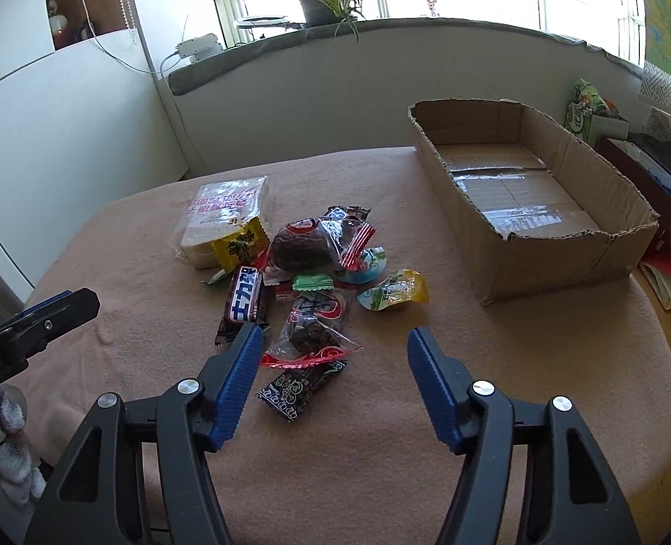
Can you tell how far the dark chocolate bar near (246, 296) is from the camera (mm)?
about 198 mm

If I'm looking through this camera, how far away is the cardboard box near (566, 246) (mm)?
about 124 mm

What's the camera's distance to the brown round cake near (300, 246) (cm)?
about 18.9 cm

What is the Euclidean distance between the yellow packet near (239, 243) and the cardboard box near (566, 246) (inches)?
about 8.9 in

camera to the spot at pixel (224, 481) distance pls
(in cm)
about 12.4 cm

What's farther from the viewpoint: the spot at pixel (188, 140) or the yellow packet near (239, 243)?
the spot at pixel (188, 140)

